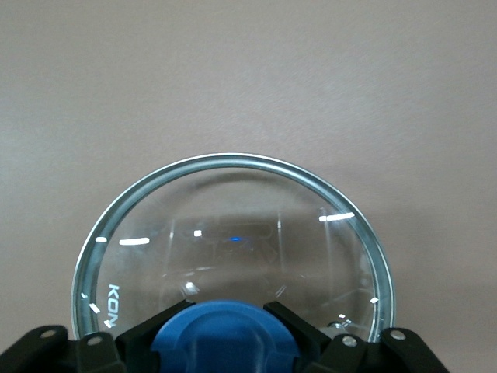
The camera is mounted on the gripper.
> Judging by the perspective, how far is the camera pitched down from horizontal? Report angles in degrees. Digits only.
85
